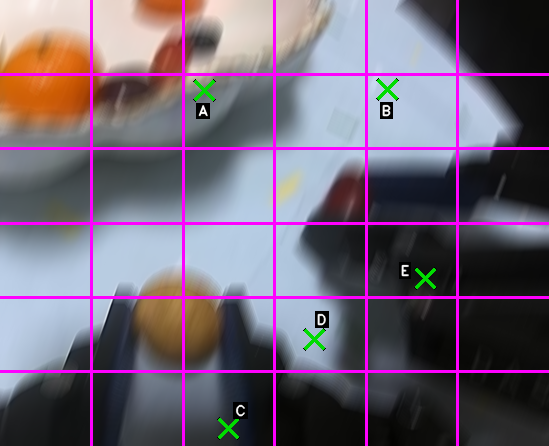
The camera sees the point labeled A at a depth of one hundred five millimetres.
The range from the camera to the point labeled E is one hundred one millimetres.
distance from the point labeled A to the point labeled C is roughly one hundred five millimetres
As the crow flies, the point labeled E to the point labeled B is one hundred sixty-five millimetres.
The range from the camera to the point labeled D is one hundred forty millimetres.
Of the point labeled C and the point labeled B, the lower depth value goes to the point labeled C.
